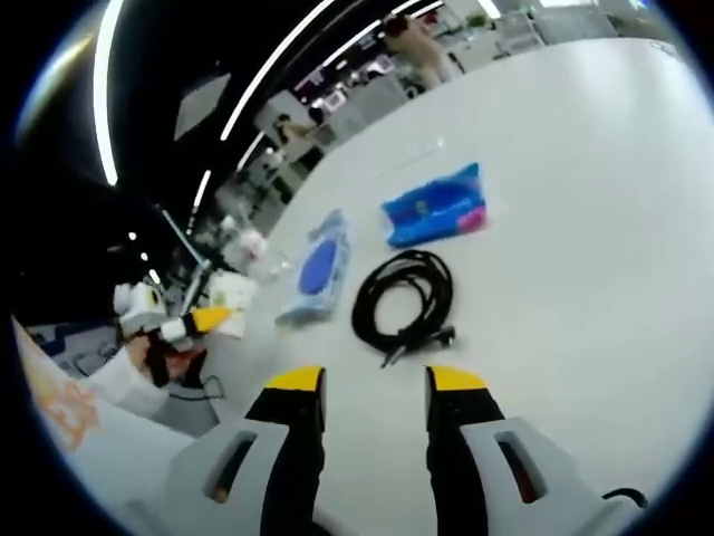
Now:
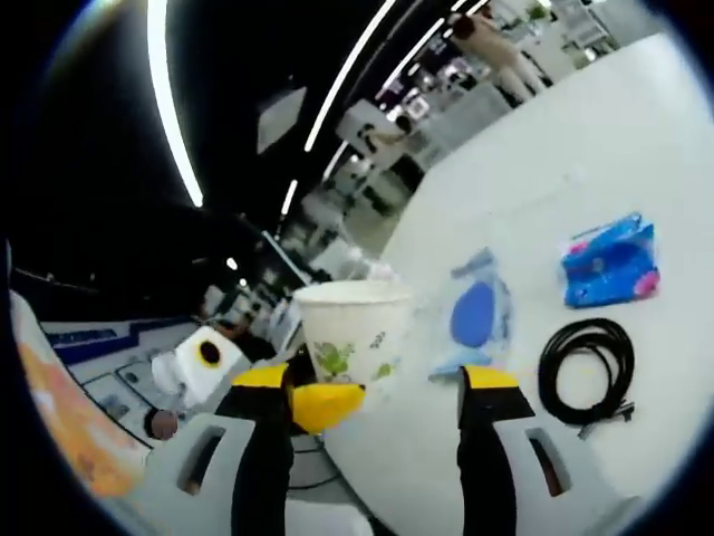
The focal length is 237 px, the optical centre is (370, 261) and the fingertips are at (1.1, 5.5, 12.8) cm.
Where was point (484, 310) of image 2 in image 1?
[326, 263]
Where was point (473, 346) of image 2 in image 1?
[312, 294]
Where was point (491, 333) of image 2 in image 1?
[327, 280]
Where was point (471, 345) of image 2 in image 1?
[311, 293]
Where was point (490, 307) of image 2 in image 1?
[331, 259]
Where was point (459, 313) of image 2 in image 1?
[307, 268]
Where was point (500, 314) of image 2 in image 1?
[336, 263]
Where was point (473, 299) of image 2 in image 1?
[320, 255]
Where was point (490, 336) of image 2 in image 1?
[326, 283]
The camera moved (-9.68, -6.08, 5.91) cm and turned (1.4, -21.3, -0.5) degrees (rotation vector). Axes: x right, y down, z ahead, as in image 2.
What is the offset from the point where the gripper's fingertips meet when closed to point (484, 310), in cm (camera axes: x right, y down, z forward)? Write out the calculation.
Match in image 1: (326, 263)
Lens distortion: too large to triangulate
Estimated depth ~ 30.8 cm
Right of the camera ~ 16.5 cm
Down from the camera ~ 7.1 cm
From the fingertips = (right, down, depth) - fingertips = (16.5, 7.1, 30.8) - (1.1, 5.5, 12.8) = (15.4, 1.6, 18.0) cm
Is that point where the fingertips would close? no
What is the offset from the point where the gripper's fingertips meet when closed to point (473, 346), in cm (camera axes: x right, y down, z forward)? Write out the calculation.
Match in image 1: (312, 294)
Lens distortion: too large to triangulate
Estimated depth ~ 28.7 cm
Right of the camera ~ 14.1 cm
Down from the camera ~ 11.7 cm
From the fingertips = (right, down, depth) - fingertips = (14.1, 11.7, 28.7) - (1.1, 5.5, 12.8) = (13.0, 6.2, 15.9) cm
Is that point where the fingertips would close? no
